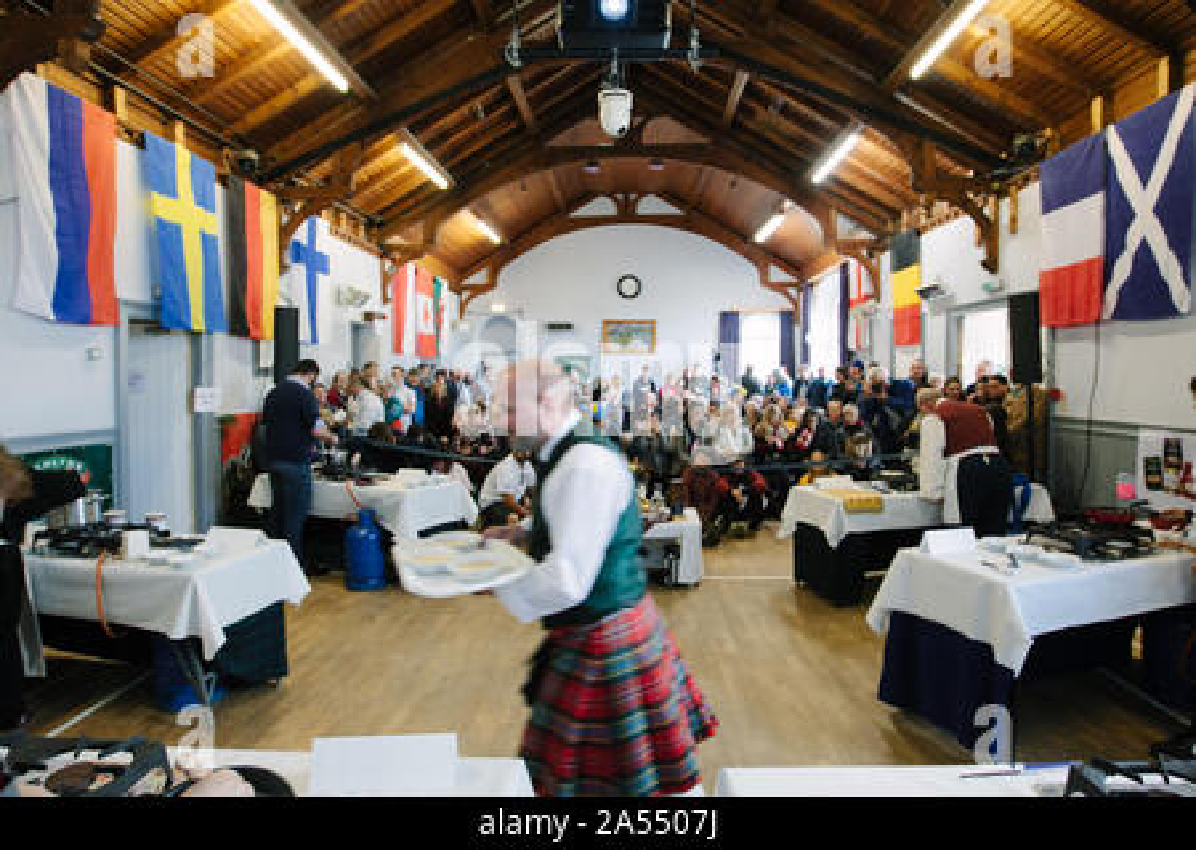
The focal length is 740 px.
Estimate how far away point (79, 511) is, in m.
3.521
